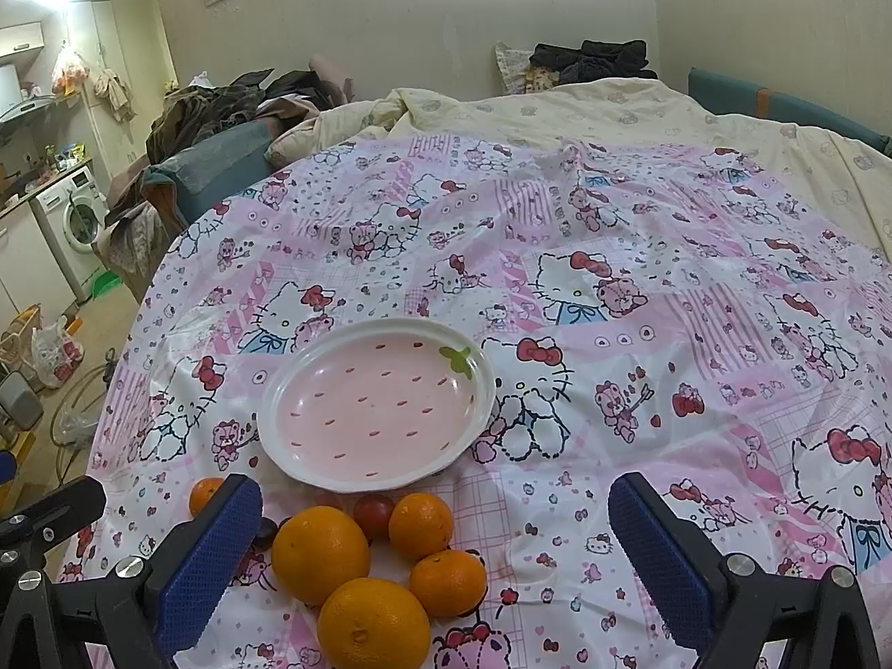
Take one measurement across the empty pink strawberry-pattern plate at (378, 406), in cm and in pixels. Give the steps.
Real size ≈ 19.7 cm
Edge pixels: (257, 418), (495, 391)
Size in the image = √((495 - 257)² + (418 - 391)²) = 240 px
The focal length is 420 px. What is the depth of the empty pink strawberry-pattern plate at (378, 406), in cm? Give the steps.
Distance = focal length × real size / size in the image = 420 × 19.7 / 240 = 34.5 cm
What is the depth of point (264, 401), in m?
0.343
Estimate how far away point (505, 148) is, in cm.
80.6
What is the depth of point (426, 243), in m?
0.546
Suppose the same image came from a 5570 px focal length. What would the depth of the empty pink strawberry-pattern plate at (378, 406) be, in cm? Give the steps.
Distance = focal length × real size / size in the image = 5570 × 19.7 / 240 = 457.2 cm
